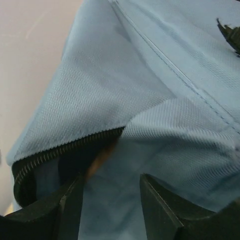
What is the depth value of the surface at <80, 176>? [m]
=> 0.129 meters
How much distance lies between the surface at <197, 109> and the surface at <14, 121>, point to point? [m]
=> 0.384 meters
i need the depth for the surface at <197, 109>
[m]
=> 0.116 meters
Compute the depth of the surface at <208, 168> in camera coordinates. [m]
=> 0.109 meters
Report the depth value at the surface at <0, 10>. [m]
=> 0.335 meters
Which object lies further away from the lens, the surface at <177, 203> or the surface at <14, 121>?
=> the surface at <14, 121>
